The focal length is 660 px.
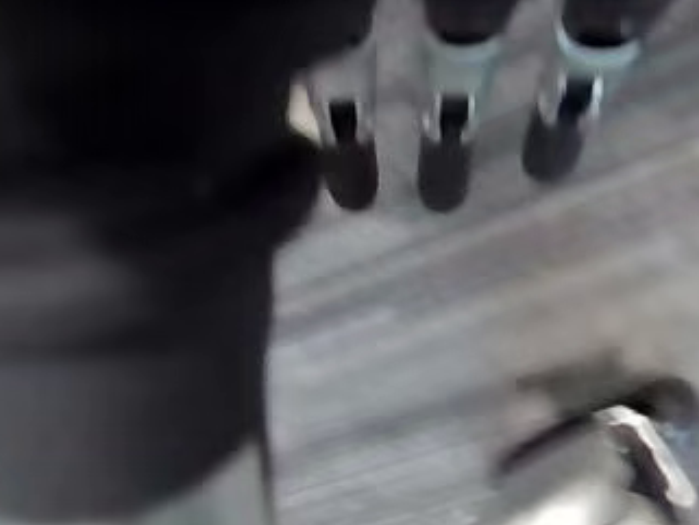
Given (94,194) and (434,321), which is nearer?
(94,194)

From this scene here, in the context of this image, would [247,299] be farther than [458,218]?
No

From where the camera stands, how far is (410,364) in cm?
62.0

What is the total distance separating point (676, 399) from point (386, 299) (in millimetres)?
275

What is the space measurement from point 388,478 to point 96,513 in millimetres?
593

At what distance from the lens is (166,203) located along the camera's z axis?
0.05 m

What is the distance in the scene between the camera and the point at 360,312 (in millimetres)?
644

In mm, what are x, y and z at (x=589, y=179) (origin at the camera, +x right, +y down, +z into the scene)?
(215, -74, 570)

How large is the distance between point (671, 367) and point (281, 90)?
56.1 centimetres

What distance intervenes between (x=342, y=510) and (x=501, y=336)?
22.9 centimetres

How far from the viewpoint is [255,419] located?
2.63 inches

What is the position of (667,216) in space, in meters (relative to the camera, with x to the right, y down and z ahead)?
(0.276, -0.040, 0.543)

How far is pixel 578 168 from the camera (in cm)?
57.5

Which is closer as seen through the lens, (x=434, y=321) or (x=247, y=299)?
(x=247, y=299)

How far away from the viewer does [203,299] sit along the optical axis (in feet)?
0.18

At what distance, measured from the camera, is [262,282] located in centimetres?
6.4

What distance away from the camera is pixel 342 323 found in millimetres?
650

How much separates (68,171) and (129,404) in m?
0.02

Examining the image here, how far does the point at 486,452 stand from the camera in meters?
0.59

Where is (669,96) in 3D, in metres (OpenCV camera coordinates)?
(0.281, -0.146, 0.550)

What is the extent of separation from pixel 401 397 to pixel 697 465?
0.871ft
